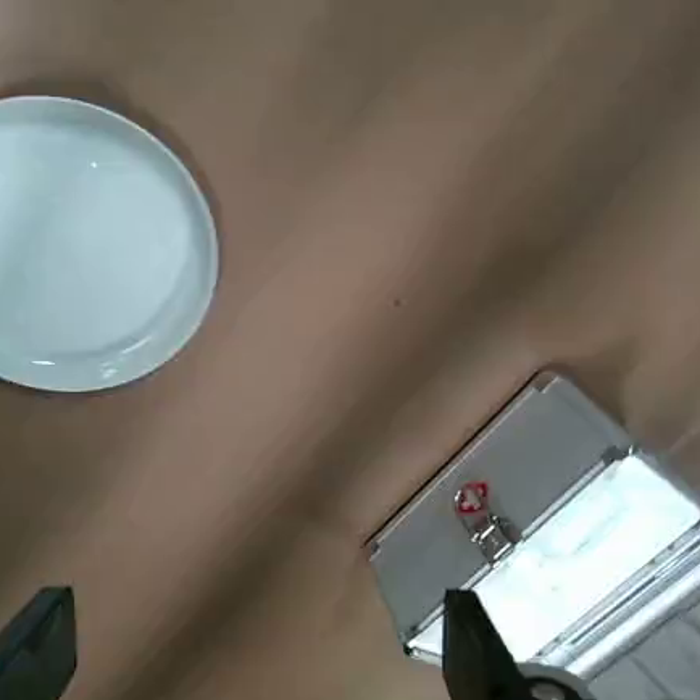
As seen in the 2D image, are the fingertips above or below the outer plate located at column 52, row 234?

Below

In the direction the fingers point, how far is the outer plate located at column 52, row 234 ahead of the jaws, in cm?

Around 24.2 cm

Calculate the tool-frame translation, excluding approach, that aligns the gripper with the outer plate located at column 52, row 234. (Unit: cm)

14.6 cm left, then 12.0 cm up

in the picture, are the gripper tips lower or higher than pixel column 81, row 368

Lower

